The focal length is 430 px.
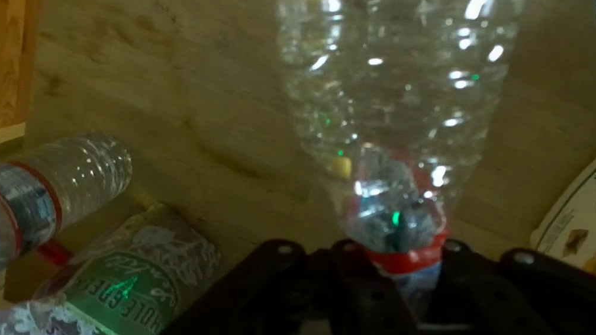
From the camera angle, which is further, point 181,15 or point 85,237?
point 85,237

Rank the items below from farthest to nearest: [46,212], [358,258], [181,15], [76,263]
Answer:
[181,15]
[76,263]
[46,212]
[358,258]

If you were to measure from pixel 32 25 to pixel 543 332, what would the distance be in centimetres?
159.5

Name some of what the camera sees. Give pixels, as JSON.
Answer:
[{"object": "clear plastic bottle", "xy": [399, 79]}]

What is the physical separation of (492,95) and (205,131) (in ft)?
0.747

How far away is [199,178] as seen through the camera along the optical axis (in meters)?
0.386

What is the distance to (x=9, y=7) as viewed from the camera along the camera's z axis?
4.424 feet

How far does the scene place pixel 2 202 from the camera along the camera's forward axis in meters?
0.264

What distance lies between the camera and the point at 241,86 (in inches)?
13.84

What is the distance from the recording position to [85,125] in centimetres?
39.1

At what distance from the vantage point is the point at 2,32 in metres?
1.379

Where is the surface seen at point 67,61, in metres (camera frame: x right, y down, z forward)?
(-0.193, -0.089, 0.373)

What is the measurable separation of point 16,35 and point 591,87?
1554mm

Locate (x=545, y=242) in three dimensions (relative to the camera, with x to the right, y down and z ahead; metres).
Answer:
(0.180, 0.055, 0.311)

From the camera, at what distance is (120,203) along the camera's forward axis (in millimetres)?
409

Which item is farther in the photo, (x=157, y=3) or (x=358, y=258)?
(x=157, y=3)

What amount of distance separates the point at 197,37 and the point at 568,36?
0.877 feet

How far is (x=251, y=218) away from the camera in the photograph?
0.390m
